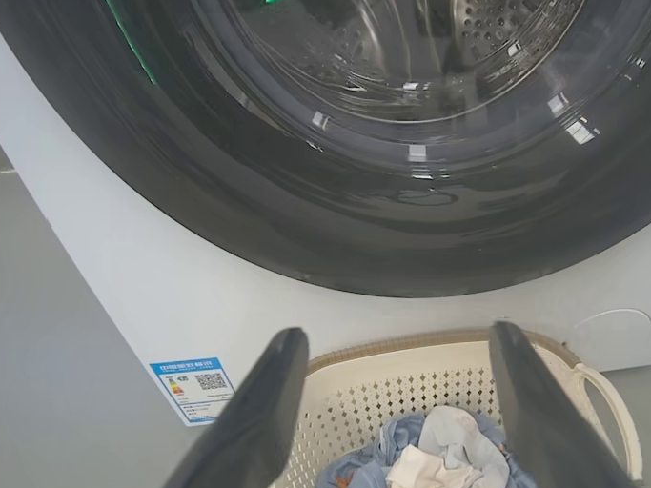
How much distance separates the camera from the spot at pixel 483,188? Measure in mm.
323 mm.
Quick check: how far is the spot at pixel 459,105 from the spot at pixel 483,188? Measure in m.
0.070 m.
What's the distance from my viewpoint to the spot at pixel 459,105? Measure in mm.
347 mm.
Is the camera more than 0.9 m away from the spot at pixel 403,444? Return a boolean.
False
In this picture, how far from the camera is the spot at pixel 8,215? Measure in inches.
37.1 in.
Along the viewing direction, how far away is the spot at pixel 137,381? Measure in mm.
614 mm.
